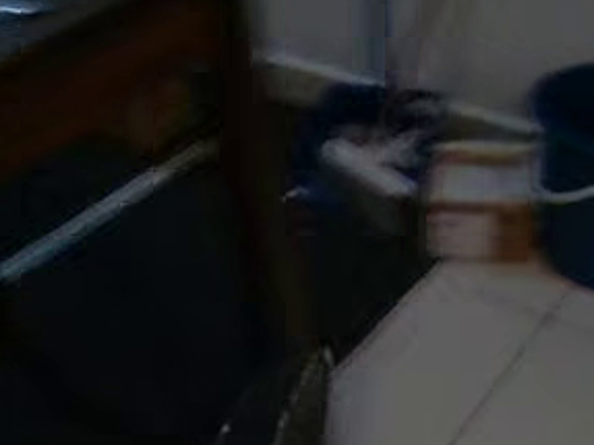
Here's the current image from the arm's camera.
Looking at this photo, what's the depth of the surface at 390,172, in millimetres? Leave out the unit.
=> 1413
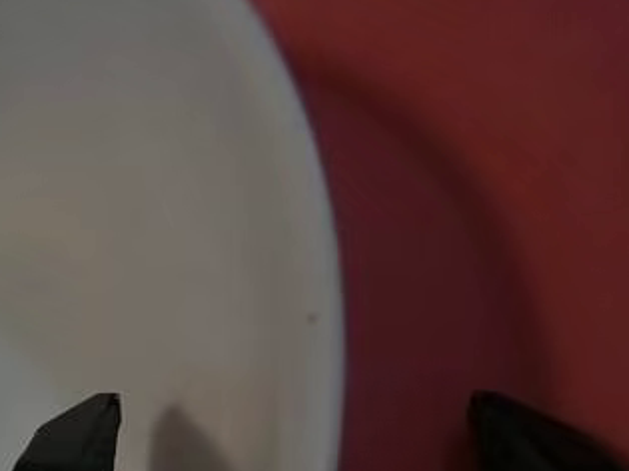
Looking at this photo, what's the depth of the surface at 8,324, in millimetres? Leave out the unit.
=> 126
